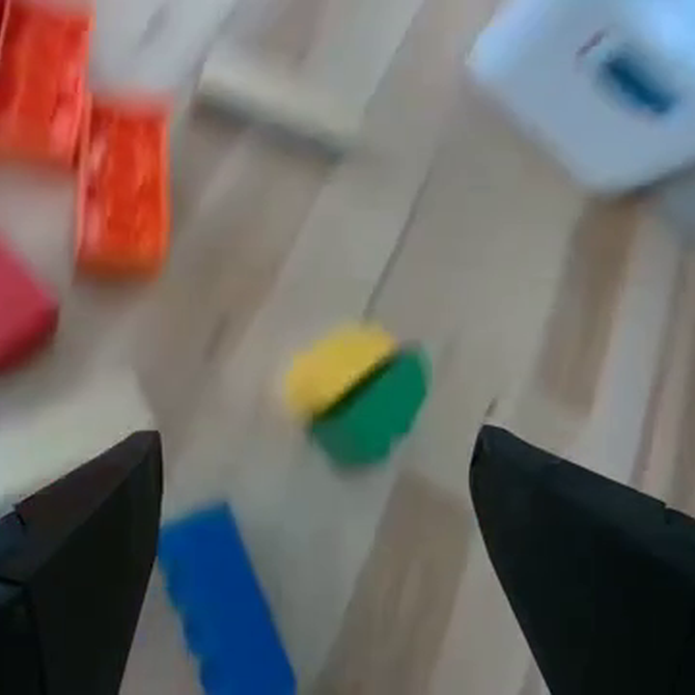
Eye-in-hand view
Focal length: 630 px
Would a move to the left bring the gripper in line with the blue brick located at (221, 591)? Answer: yes
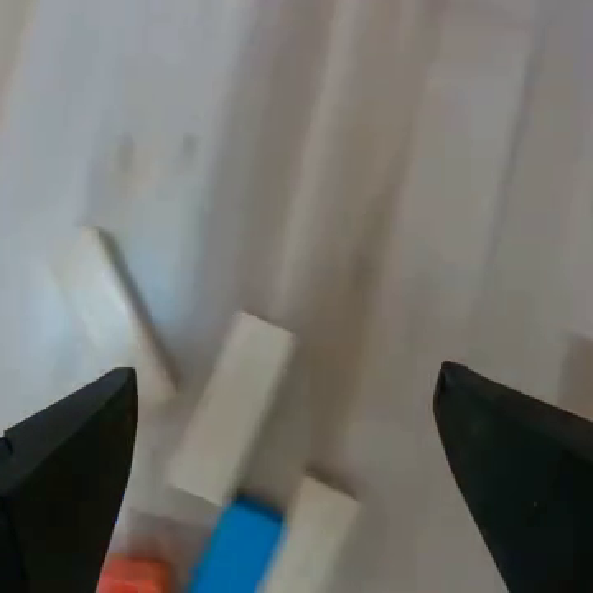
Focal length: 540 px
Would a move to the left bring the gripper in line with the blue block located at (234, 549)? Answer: yes
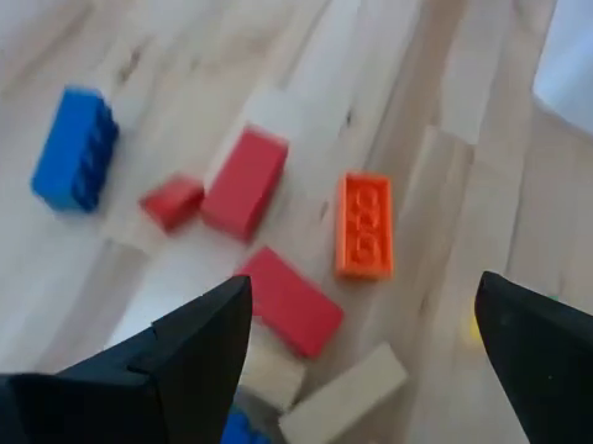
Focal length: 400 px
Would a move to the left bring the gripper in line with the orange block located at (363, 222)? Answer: no
